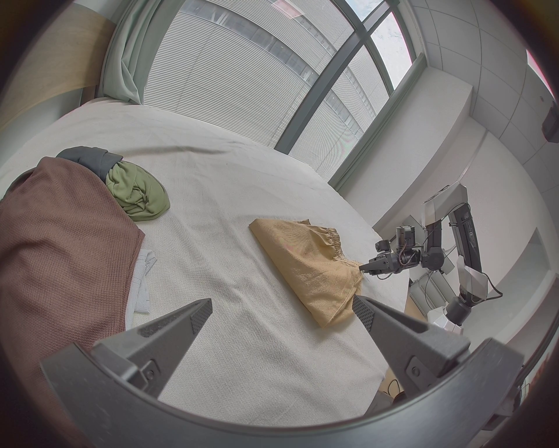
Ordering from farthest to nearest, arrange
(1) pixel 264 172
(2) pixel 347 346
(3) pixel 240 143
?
1. (3) pixel 240 143
2. (1) pixel 264 172
3. (2) pixel 347 346

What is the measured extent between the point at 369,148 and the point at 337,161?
0.49 m

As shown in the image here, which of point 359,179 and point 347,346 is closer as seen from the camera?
point 347,346

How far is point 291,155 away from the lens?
1526mm

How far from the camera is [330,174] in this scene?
1.99m

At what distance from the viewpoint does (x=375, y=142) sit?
1.68m

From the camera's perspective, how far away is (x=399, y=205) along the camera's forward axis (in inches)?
70.81

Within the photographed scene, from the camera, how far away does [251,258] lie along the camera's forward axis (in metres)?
0.27

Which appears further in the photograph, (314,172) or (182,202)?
(314,172)

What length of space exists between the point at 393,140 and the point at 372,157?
0.38m

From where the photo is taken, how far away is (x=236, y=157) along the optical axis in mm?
607

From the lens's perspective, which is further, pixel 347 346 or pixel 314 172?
pixel 314 172

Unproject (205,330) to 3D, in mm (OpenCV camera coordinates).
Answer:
(-89, 126, 146)

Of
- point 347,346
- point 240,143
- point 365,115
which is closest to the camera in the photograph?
point 347,346

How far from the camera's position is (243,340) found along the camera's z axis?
0.522 feet

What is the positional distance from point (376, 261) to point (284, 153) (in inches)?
51.63

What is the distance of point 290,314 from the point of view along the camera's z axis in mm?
224

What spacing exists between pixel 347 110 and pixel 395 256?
5.798ft

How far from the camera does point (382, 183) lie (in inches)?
67.38

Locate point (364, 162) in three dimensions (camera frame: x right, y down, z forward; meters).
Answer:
(1.180, -0.861, 1.821)

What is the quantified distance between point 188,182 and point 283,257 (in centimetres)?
27.7

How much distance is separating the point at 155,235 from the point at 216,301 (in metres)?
0.14

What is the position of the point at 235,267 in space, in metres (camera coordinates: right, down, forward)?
(-0.072, 0.070, 0.238)
